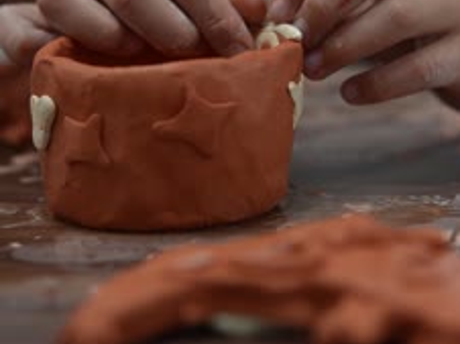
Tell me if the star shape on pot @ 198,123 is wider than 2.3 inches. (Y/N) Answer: N
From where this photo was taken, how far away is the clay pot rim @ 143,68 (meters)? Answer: 0.553 meters
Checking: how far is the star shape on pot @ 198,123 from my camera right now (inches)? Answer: 21.8 inches
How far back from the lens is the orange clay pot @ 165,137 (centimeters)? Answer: 55.4 centimeters
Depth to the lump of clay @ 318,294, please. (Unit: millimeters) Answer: 478 millimeters
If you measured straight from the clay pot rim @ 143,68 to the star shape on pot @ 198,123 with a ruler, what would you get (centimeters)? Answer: 2.1 centimeters
